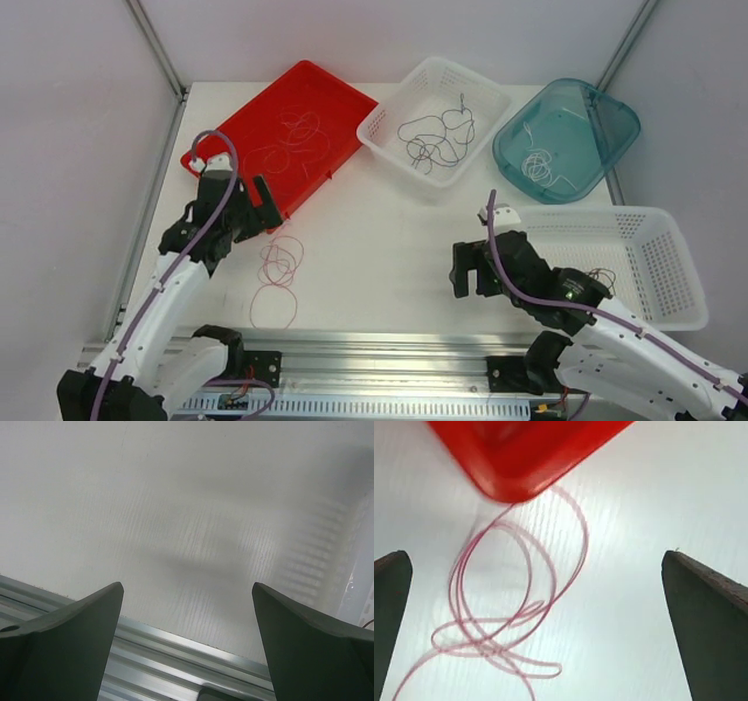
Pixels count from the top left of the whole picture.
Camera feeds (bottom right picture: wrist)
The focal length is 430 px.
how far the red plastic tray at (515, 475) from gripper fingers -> around 0.059 metres
